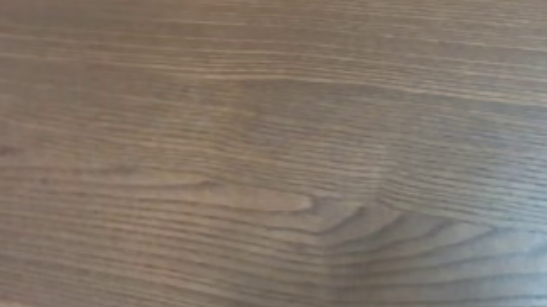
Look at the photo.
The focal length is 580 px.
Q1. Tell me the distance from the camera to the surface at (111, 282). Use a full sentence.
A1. The distance between the camera and the surface at (111, 282) comes out to 46.6 cm.

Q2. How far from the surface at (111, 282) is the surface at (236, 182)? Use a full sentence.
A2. The surface at (111, 282) lies at a distance from the surface at (236, 182) of about 12.2 cm.

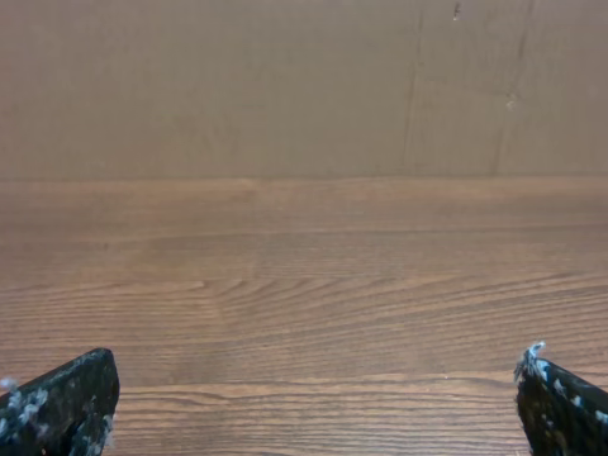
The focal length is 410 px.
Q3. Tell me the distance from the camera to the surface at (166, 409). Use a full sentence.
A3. The distance between the camera and the surface at (166, 409) comes out to 28.3 cm.

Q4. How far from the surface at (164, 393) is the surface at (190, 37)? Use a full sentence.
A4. The surface at (164, 393) lies at a distance from the surface at (190, 37) of about 43.9 cm.

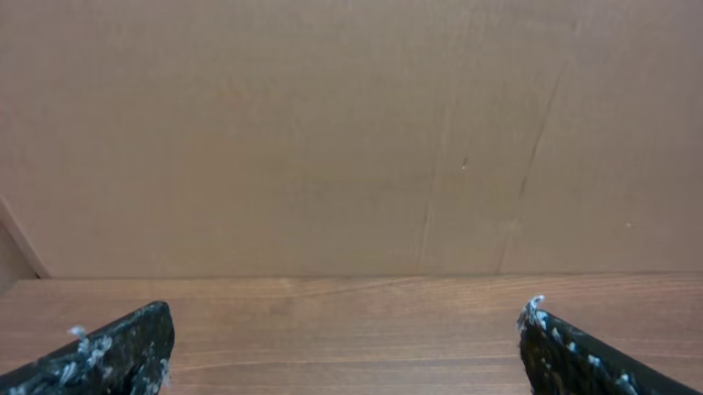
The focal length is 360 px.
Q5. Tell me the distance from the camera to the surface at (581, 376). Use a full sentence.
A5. The distance between the camera and the surface at (581, 376) comes out to 7.3 cm.

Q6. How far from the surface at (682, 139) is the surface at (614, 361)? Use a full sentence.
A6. The surface at (682, 139) lies at a distance from the surface at (614, 361) of about 62.8 cm.

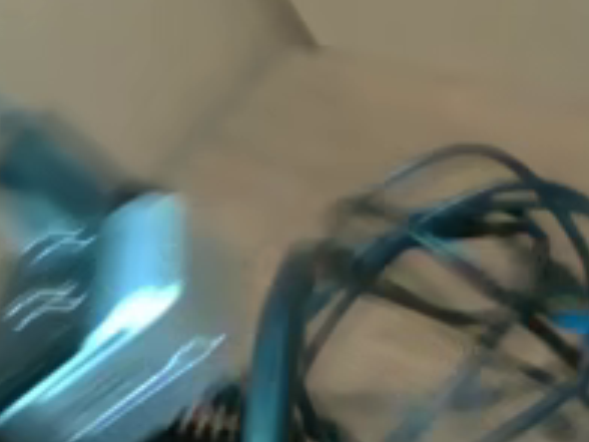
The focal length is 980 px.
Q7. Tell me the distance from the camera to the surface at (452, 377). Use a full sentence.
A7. The distance between the camera and the surface at (452, 377) comes out to 70.2 cm.

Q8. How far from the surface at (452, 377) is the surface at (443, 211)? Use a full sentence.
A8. The surface at (452, 377) lies at a distance from the surface at (443, 211) of about 16.7 cm.

